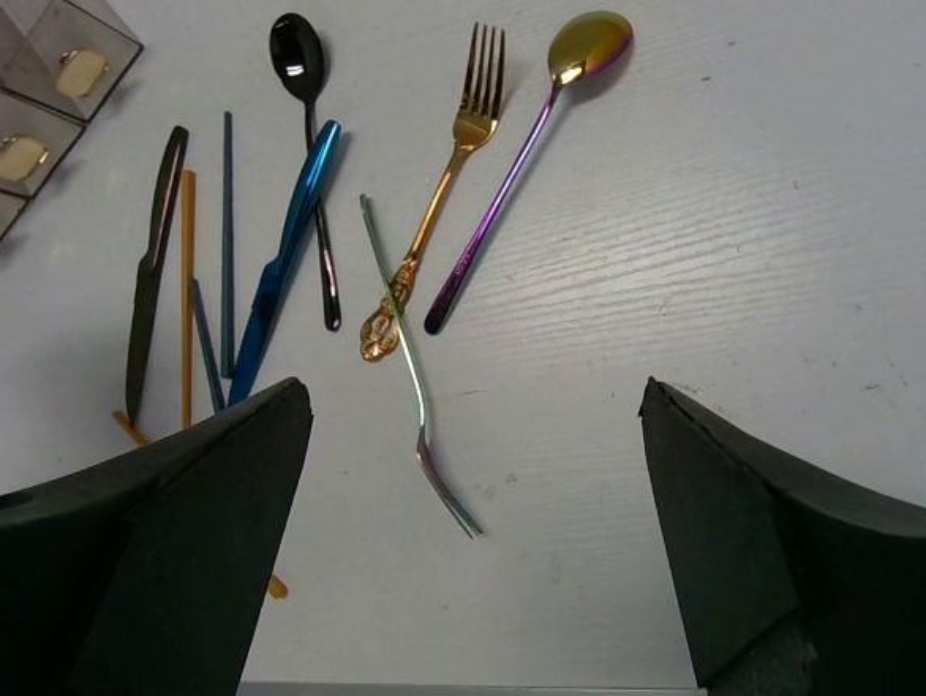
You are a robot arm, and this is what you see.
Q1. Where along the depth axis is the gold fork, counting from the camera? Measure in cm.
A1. 36.0

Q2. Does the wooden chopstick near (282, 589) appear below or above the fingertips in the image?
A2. Below.

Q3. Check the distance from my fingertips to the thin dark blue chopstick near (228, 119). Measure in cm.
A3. 37.5

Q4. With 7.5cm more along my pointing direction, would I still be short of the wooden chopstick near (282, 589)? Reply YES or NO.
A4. NO.

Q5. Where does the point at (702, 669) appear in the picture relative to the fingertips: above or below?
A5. Below.

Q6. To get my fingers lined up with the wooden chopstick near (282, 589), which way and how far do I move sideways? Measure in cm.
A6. left 12.9

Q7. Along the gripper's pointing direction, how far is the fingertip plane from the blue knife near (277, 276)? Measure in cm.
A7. 19.2

